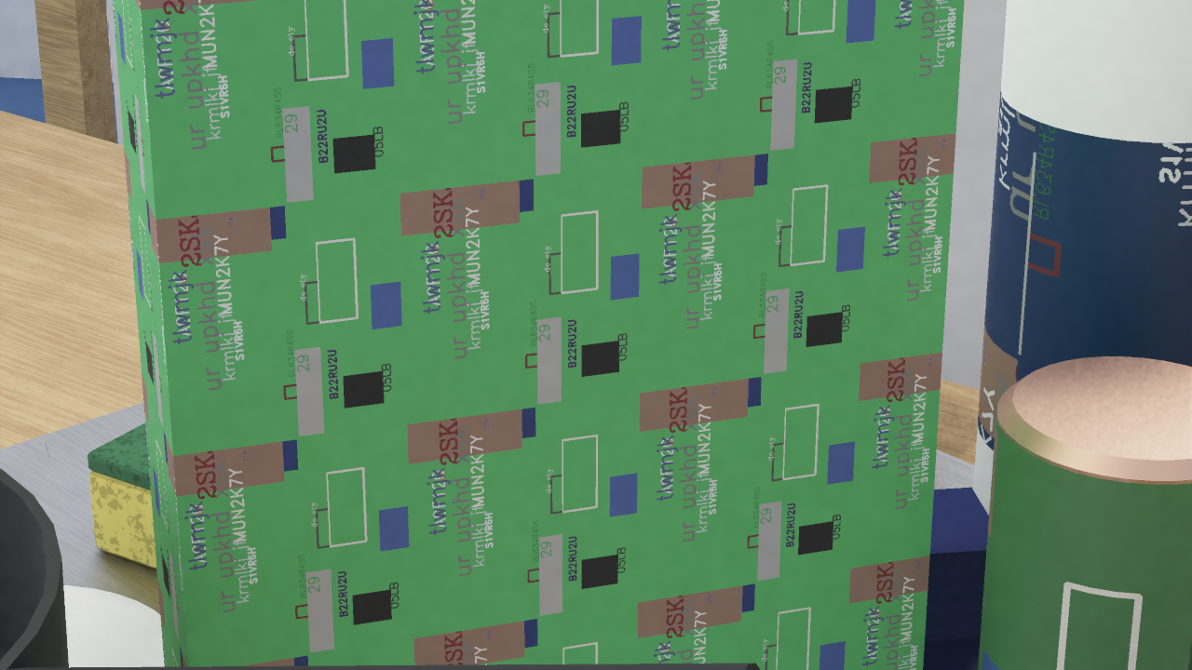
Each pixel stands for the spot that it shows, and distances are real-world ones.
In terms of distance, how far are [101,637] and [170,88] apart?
24.7cm

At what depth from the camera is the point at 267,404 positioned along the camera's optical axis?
24.15 inches

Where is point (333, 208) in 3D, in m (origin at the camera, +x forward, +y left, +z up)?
(0.599, 0.063, 0.030)

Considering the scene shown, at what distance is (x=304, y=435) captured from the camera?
62.0 cm

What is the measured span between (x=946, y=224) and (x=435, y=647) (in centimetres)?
17.5

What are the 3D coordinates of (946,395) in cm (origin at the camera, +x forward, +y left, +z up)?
(93.8, -13.2, -2.3)

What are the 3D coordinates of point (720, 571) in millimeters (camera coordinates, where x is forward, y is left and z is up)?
(674, -34, -64)

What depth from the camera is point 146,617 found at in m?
0.775

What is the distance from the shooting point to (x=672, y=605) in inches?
26.52

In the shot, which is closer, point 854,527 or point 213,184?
point 213,184

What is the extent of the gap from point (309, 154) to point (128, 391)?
372 millimetres

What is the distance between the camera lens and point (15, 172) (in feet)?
3.828

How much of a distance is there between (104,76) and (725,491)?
313.0cm

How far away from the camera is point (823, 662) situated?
0.697 metres

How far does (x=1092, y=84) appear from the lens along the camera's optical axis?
0.731 meters

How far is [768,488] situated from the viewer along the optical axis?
66.9 centimetres

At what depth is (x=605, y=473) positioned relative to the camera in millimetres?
651

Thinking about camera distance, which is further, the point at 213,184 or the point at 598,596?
the point at 598,596

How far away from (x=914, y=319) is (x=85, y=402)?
0.387m

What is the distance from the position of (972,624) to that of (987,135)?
17.28 inches
